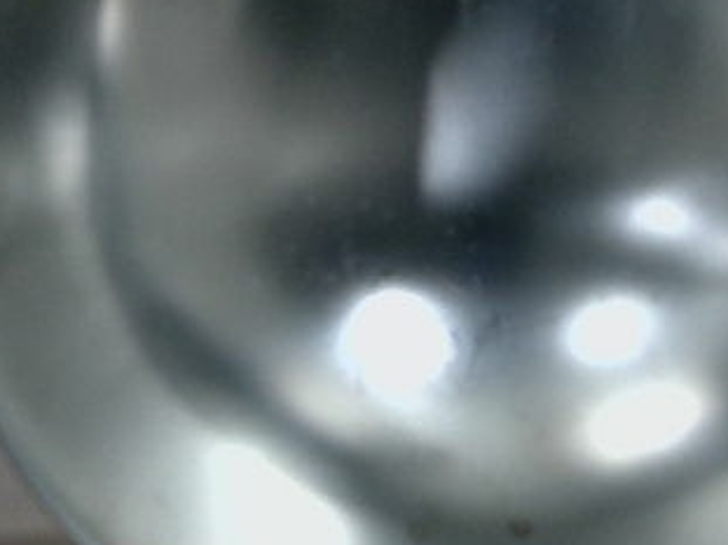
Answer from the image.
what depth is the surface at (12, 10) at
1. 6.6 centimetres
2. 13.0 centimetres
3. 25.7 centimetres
2
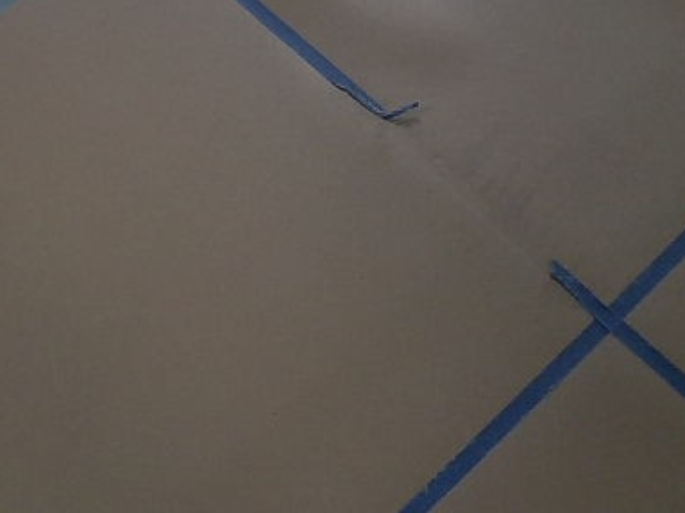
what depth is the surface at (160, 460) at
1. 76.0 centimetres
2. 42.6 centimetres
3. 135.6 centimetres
2
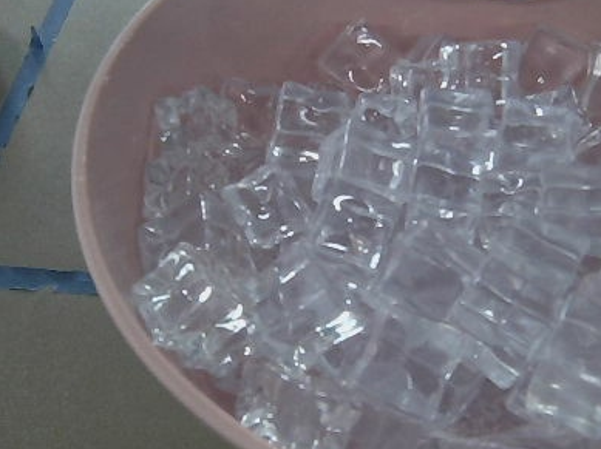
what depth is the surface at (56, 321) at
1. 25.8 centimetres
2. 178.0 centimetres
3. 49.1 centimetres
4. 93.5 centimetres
1
